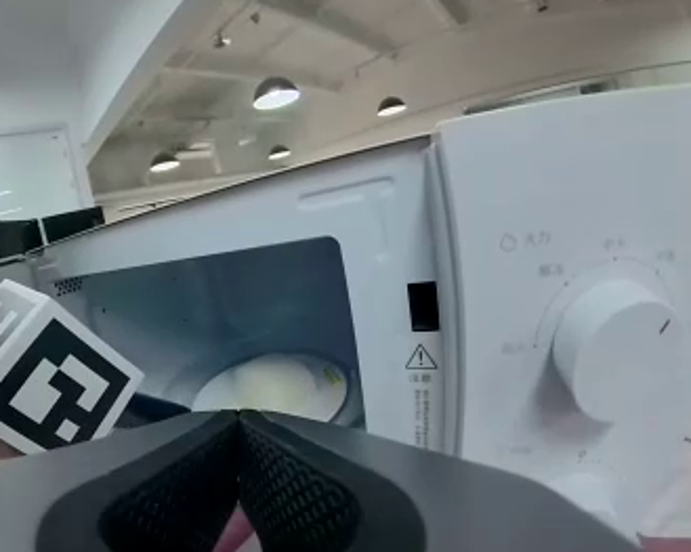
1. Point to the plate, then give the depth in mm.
(271, 385), 319 mm
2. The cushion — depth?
The camera can't see the cushion from here.
